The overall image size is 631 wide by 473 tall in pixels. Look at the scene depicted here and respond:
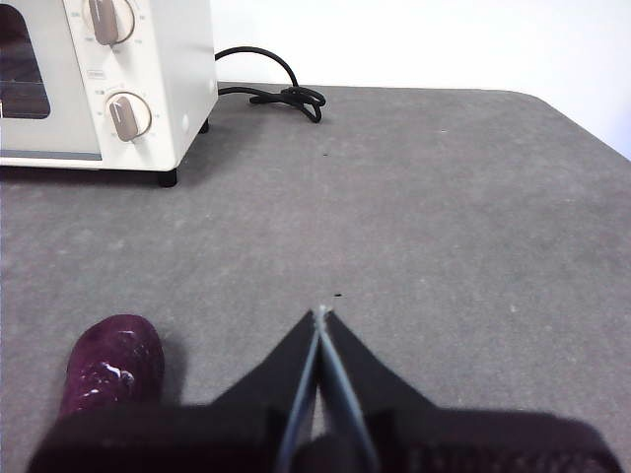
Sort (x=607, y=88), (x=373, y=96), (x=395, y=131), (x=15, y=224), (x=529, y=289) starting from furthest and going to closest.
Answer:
(x=607, y=88) > (x=373, y=96) > (x=395, y=131) > (x=15, y=224) > (x=529, y=289)

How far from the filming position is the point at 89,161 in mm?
401

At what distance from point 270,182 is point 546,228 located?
271mm

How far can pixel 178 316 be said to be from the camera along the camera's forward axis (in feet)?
0.971

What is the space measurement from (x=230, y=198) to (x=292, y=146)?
5.83 inches

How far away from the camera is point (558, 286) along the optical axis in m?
0.346

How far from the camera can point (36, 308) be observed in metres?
0.294

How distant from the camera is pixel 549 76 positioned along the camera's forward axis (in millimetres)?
773

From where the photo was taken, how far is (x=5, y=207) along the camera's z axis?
391mm

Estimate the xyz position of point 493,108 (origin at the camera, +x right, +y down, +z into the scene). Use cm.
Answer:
(26.9, -20.0, 70.6)

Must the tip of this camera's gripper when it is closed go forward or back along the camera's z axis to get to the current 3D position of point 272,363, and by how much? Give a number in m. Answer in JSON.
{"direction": "back", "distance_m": 0.039}

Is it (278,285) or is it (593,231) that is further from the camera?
(593,231)

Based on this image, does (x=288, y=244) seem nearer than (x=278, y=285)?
No

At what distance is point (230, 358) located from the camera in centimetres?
27.0

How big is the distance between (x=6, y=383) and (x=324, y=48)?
26.05 inches

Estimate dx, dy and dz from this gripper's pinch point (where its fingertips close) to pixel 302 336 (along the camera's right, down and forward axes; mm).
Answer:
(-5, -1, -25)

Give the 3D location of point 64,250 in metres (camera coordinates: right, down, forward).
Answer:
(-0.201, 0.012, 0.347)

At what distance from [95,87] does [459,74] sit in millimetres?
613

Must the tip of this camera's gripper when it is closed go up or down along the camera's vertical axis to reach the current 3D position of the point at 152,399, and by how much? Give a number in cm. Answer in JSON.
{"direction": "down", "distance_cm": 5.3}

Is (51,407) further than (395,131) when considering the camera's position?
No

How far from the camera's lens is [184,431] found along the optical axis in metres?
0.054

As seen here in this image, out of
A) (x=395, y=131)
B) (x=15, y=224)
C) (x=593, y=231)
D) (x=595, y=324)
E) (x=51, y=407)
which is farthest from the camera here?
(x=395, y=131)

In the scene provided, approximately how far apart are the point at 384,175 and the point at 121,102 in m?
0.267

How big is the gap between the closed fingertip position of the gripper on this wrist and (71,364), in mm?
143

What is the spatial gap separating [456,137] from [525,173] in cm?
11.8

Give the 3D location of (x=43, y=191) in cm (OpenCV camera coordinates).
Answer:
(-26.2, -4.1, 41.8)

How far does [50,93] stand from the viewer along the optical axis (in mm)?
368
